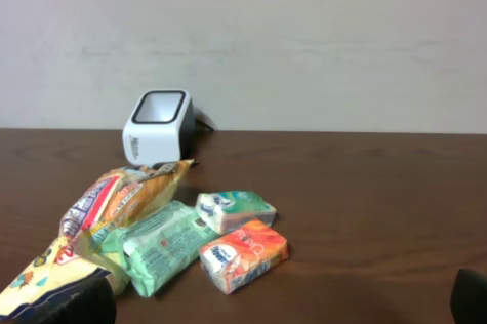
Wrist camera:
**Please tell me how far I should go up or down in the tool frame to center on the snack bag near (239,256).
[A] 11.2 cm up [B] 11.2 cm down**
B

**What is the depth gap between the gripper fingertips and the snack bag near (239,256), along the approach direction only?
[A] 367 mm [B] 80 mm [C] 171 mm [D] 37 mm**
C

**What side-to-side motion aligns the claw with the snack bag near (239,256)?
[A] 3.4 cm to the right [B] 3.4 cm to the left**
B

